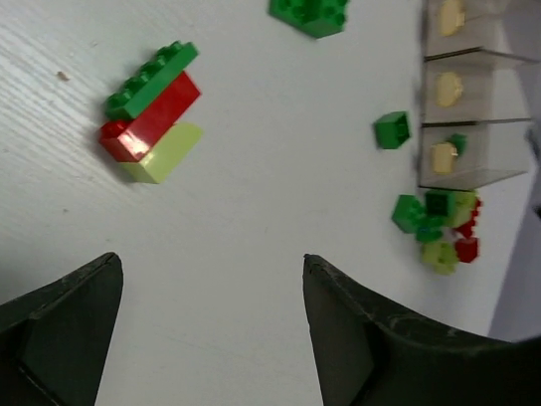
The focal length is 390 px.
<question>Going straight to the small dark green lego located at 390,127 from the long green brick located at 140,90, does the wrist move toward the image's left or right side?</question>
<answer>right</answer>
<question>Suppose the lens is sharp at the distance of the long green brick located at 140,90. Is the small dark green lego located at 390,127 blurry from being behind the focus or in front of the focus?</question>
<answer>behind the focus</answer>
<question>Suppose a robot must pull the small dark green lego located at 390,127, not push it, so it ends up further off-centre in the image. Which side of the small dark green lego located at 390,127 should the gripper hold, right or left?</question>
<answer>right</answer>
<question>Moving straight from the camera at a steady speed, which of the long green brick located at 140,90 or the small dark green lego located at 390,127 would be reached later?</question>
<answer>the small dark green lego</answer>
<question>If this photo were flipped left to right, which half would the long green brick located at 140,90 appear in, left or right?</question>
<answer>right</answer>
